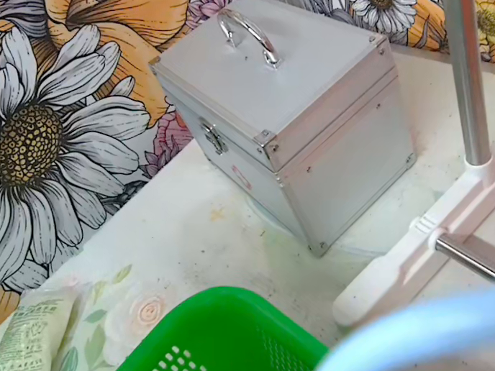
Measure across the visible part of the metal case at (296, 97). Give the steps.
True size ≈ 25.4 cm
Edge pixels: (214, 16), (387, 187)
Size in the image = √((387 - 214)² + (187 - 16)²) = 243 px
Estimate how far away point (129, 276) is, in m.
0.590
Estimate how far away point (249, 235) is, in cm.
56.7
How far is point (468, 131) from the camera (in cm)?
42.9
